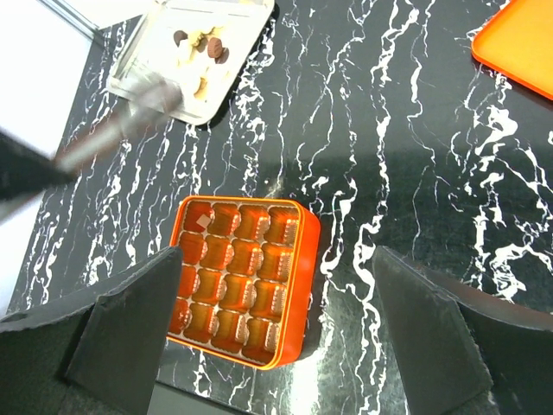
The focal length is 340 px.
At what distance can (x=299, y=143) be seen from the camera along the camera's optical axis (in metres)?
0.467

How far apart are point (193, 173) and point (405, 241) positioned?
1.116 ft

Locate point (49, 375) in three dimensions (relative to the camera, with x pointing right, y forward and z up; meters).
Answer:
(-0.045, 0.066, -0.032)

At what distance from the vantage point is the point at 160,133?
60.8 centimetres

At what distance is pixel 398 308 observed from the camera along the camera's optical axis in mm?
120

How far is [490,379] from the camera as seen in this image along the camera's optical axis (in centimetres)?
6.8

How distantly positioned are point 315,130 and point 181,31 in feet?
1.230

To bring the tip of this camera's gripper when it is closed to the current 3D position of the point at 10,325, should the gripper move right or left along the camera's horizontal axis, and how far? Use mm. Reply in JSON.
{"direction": "left", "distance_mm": 52}

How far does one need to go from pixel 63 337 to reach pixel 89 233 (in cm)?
63.5

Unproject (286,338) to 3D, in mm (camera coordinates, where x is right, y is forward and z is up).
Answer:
(7, 353, -133)

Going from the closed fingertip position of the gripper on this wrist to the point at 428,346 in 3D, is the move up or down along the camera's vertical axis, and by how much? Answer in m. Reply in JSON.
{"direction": "down", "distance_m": 0.019}

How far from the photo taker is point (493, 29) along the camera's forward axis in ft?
1.267

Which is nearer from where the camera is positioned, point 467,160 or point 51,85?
point 467,160

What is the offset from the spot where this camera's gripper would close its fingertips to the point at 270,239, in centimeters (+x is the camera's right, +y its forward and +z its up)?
(-1.1, 27.8, -1.6)

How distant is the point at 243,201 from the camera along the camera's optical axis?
413 mm

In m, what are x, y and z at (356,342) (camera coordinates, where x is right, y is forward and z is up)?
(0.083, 0.365, -0.143)

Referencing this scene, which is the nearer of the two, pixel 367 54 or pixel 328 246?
pixel 328 246

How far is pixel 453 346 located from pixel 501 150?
344mm

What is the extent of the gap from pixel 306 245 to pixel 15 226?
2.299ft

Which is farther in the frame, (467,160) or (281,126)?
(281,126)

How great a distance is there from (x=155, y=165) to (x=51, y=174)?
27.6cm

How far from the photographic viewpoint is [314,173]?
1.460 feet

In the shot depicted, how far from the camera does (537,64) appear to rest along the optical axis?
0.355 m

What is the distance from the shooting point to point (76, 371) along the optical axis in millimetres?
74

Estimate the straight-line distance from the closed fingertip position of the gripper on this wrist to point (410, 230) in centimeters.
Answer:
26.5

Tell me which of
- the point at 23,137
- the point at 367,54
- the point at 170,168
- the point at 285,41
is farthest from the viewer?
the point at 23,137

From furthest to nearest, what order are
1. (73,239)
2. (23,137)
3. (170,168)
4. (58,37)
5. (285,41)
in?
1. (58,37)
2. (23,137)
3. (73,239)
4. (170,168)
5. (285,41)
